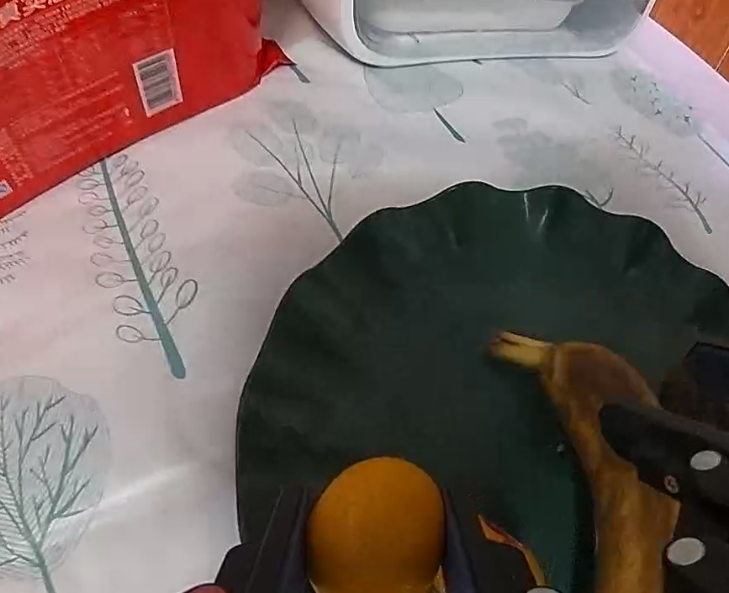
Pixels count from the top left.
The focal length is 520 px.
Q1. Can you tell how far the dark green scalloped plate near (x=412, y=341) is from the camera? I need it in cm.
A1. 19.9

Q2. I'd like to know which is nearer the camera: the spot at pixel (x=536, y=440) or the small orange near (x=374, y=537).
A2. small orange near (x=374, y=537)

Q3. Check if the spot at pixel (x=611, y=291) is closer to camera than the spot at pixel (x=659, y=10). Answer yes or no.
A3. yes

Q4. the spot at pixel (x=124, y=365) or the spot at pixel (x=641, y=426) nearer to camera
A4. spot at pixel (x=641, y=426)

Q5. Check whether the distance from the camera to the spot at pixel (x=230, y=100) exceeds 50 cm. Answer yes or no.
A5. no

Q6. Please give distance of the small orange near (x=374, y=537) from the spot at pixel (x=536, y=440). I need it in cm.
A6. 11.1

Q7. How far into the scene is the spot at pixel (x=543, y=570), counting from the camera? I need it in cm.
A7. 15.8

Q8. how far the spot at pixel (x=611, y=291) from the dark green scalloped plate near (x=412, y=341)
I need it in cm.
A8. 9.7

